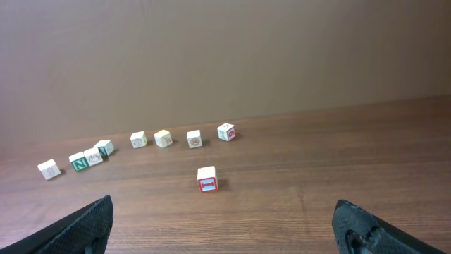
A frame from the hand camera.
- If the end effector travels 90 cm straight along where it's pointed, does it stop short of the red-faced cube seen at (226, 130)?
A) Yes B) No
- B)
- In the left-right direction, how far is the red-faced cube seen at (226, 130) from the fingers?
- 0.5 cm to the right
